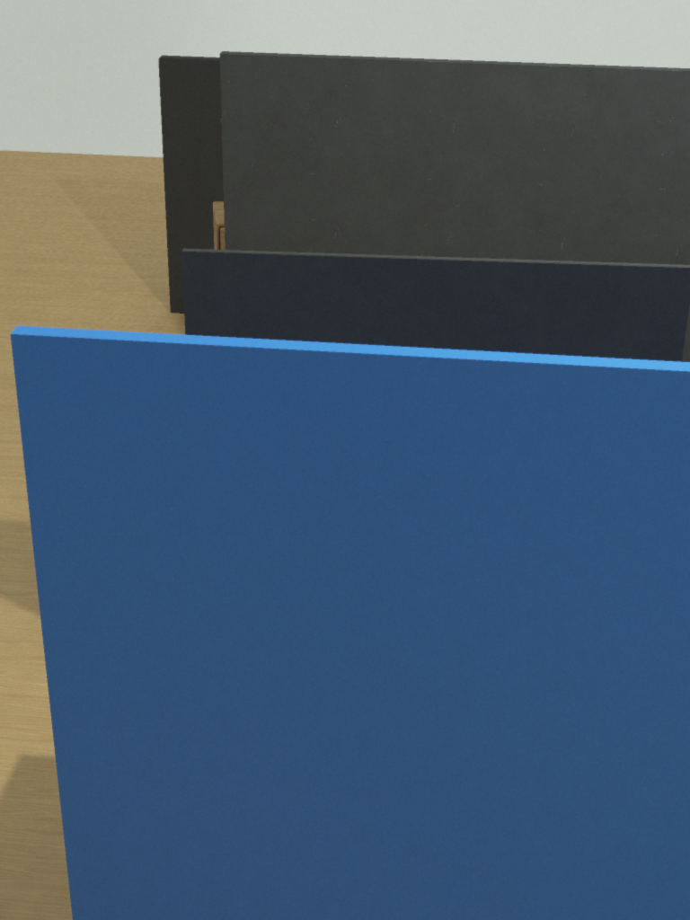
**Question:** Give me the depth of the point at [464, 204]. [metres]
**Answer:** 2.21 metres

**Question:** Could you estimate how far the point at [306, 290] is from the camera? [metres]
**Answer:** 1.63 metres

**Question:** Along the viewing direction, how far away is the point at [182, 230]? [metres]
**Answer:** 4.52 metres

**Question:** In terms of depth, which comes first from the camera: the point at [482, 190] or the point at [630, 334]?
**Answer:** The point at [630, 334]

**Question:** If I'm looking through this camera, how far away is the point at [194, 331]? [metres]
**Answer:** 1.66 metres

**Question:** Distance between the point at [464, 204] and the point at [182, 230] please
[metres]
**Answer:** 2.44 metres

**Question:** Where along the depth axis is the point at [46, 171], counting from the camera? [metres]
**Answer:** 6.13 metres

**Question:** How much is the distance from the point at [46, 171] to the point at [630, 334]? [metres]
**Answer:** 4.93 metres

